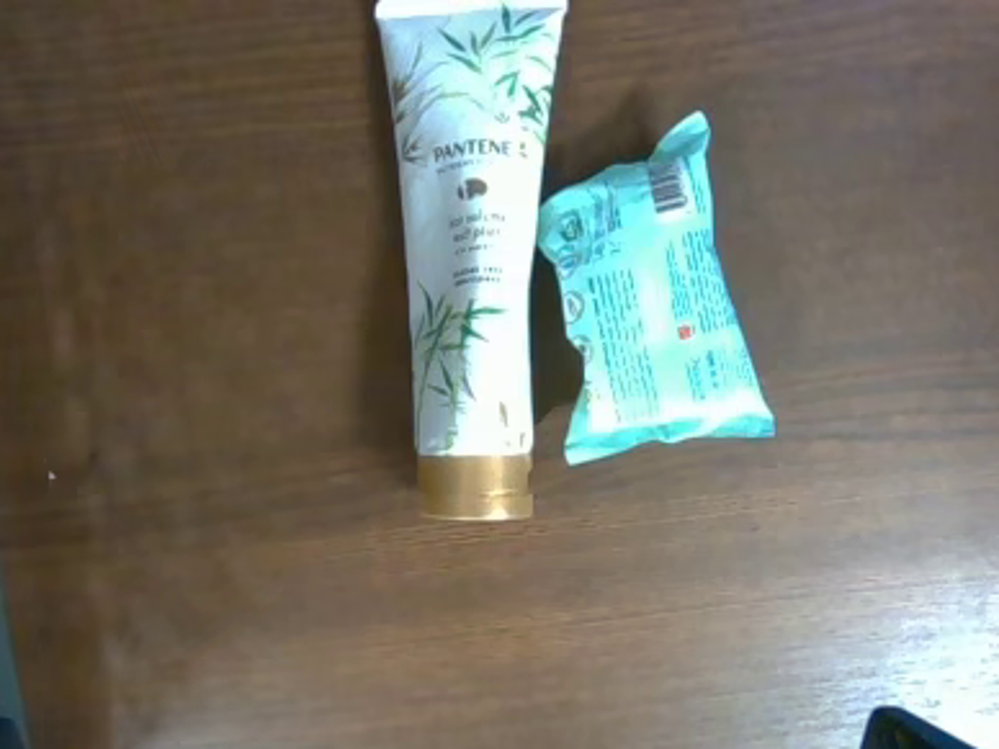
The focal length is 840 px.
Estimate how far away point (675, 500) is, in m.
0.383
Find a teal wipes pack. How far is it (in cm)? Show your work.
Pixel: (629, 243)
Edge pixels: (632, 167), (671, 442)
Size in the image = √((671 − 632)² + (442 − 167)²) = 278 px
True size ≈ 11.2 cm
Distance = focal length × true size ÷ size in the image = 840 × 11.2 ÷ 278 = 33.8 cm
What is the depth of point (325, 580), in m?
0.388
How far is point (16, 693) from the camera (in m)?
0.390
